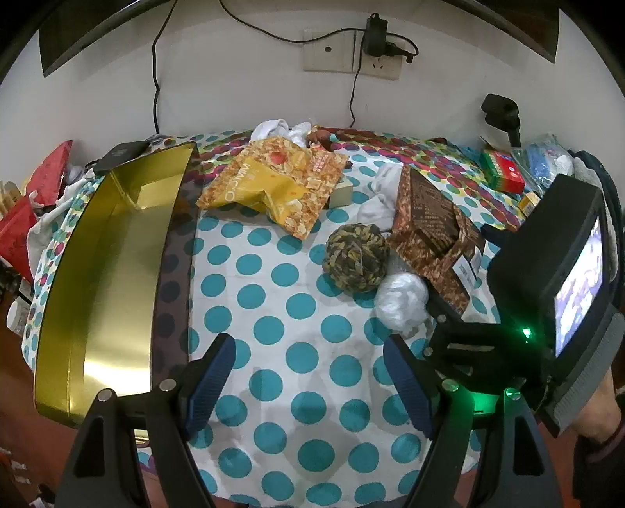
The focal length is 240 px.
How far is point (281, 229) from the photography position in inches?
9.62

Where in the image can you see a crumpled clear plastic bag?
(402,301)

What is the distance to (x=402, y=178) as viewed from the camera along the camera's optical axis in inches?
7.90

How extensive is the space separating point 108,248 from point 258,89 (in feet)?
1.167

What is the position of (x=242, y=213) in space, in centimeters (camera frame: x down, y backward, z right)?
(-6.2, -25.7, -7.4)

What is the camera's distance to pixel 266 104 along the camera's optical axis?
0.361 metres

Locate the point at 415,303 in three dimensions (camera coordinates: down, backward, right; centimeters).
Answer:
(2.6, -16.5, 8.0)

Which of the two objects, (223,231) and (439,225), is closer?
(439,225)

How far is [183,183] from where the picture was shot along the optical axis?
211mm

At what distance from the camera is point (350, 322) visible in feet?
0.616

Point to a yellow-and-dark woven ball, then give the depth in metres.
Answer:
(356, 258), 0.169 metres

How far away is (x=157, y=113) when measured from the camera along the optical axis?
34.1cm

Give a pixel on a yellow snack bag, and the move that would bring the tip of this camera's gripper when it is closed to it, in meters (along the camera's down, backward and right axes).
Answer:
(274,184), offset (-0.119, -0.095, -0.034)

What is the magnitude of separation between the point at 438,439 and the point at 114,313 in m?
0.266

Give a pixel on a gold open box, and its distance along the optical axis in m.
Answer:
(113, 266), 0.210 m

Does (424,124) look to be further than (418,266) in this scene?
Yes

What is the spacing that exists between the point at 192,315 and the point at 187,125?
1.345 feet

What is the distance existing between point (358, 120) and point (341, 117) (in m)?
0.033

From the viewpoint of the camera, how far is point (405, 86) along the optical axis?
317 millimetres

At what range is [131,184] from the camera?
0.280 meters

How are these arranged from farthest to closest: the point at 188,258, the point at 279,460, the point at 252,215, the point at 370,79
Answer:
the point at 370,79
the point at 252,215
the point at 188,258
the point at 279,460
